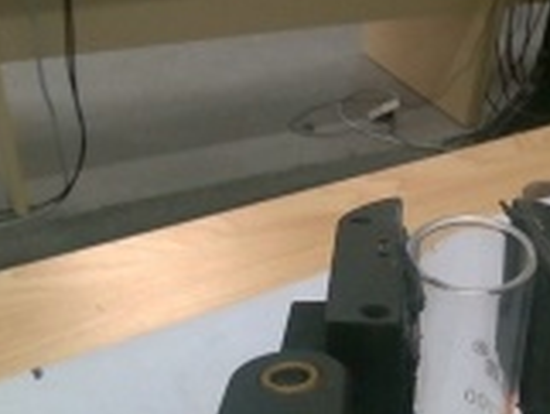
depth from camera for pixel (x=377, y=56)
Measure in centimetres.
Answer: About 235.0 centimetres.
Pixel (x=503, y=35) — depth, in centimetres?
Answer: About 186.9 centimetres.
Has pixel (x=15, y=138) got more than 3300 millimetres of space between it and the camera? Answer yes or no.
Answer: No.
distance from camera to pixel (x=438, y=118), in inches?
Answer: About 80.4 inches.
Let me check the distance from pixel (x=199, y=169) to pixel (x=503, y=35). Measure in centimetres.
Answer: About 83.9 centimetres.
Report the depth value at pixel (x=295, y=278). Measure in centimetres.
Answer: About 42.1 centimetres.
